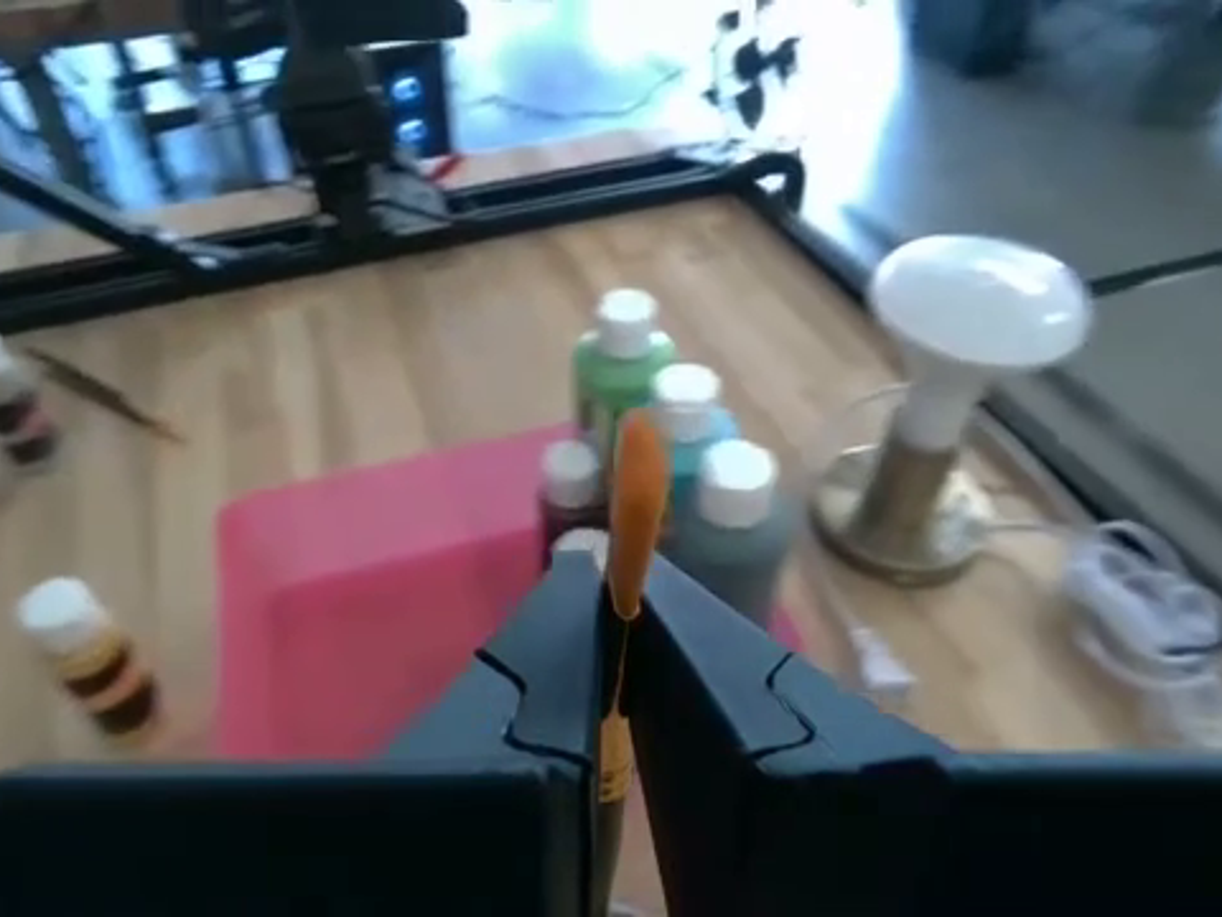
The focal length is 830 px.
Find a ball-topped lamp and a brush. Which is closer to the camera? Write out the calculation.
Ball-topped lamp: at (978, 304), depth ~ 37.1 cm
Brush: at (70, 378), depth ~ 62.5 cm
Compare the depths: 37.1 < 62.5
Closer: ball-topped lamp
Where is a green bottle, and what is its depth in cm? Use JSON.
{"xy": [622, 352], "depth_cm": 38.7}
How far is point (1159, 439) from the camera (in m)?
1.766
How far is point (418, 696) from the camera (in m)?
0.426
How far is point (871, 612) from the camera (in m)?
0.452
